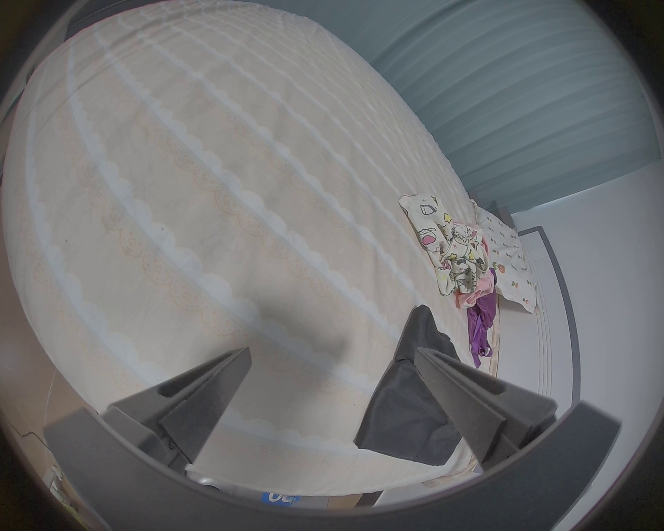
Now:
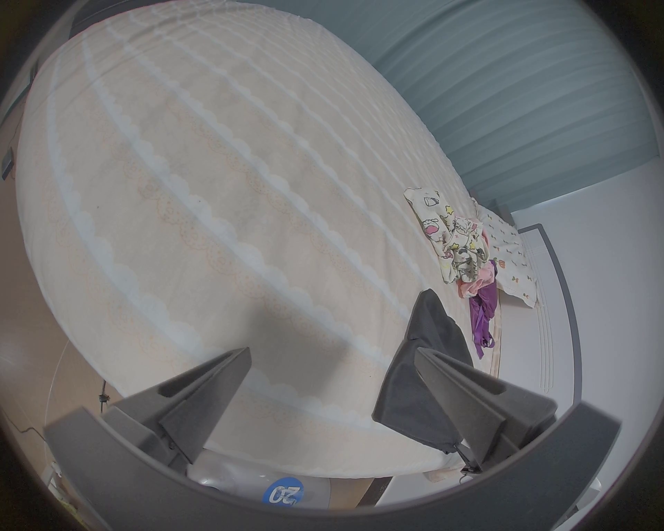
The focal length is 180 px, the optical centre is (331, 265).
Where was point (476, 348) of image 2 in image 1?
[473, 358]
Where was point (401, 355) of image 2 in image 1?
[389, 380]
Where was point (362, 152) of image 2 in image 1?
[352, 157]
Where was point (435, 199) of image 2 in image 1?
[432, 207]
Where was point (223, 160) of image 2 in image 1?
[189, 179]
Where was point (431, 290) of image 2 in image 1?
[424, 306]
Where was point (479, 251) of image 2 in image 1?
[479, 261]
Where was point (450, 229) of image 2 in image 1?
[448, 239]
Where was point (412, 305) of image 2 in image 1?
[403, 324]
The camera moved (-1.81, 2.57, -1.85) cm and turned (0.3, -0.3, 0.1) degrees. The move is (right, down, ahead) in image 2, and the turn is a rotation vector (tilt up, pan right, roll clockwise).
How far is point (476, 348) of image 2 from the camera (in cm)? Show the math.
Same point in image 1: (473, 358)
Lens distortion: too large to triangulate
Depth ≈ 44.6 cm
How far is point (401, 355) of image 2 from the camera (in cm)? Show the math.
Same point in image 1: (389, 380)
Lens distortion: too large to triangulate
Depth ≈ 21.0 cm
